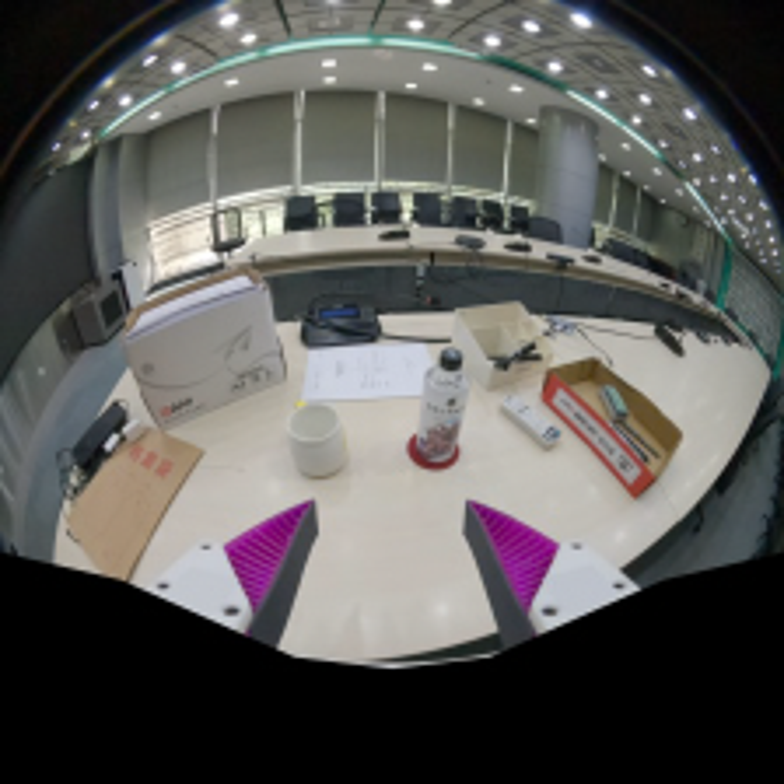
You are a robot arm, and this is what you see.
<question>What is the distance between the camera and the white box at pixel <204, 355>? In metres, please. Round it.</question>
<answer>0.49m.</answer>
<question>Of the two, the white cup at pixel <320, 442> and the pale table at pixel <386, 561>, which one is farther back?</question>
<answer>The white cup.</answer>
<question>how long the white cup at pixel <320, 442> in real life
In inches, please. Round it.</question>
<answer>5in.</answer>
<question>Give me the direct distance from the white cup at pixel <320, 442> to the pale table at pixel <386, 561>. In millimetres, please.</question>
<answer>188mm.</answer>
